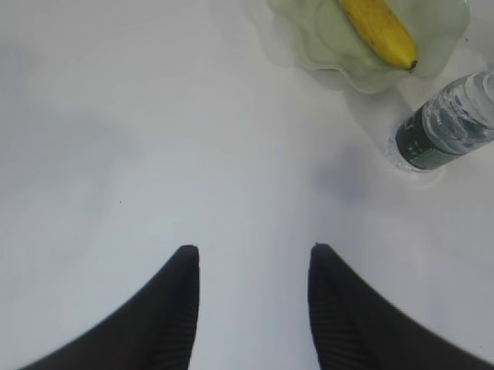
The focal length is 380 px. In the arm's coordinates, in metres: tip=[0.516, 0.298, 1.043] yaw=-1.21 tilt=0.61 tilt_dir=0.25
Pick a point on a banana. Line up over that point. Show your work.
Banana: at (378, 31)
Spot straight below the gripper: (230, 266)
Error right in the picture ≈ 0.156 m
Error up in the picture ≈ 0.249 m
Picture right, in the arm's axes = (cos(yaw), sin(yaw)) = (cos(-1.21), sin(-1.21)) = (0.353, -0.936)
Picture up, in the arm's axes = (-sin(yaw), cos(yaw)) = (0.936, 0.353)
Move = error right × picture right + error up × picture up = 0.156 × (0.353, -0.936) + 0.249 × (0.936, 0.353) = (0.288, -0.058) m
New position = tip + move = (0.516, 0.298) + (0.288, -0.058) = (0.804, 0.240) m
Distance to move = √(0.288² + (-0.058)²) = 0.294 m
Lined up already (within 0.02 m)? 0.294 ≥ 0.02, so no
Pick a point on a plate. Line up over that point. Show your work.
Plate: at (309, 39)
Spot straight below the gripper: (230, 266)
Error right in the picture ≈ 0.089 m
Error up in the picture ≈ 0.260 m
Picture right, in the arm's axes = (cos(yaw), sin(yaw)) = (cos(-1.21), sin(-1.21)) = (0.353, -0.936)
Picture up, in the arm's axes = (-sin(yaw), cos(yaw)) = (0.936, 0.353)
Move = error right × picture right + error up × picture up = 0.089 × (0.353, -0.936) + 0.260 × (0.936, 0.353) = (0.275, 0.008) m
New position = tip + move = (0.516, 0.298) + (0.275, 0.008) = (0.791, 0.306) m
Distance to move = √(0.275² + 0.008²) = 0.275 m
Lined up already (within 0.02 m)? 0.275 ≥ 0.02, so no
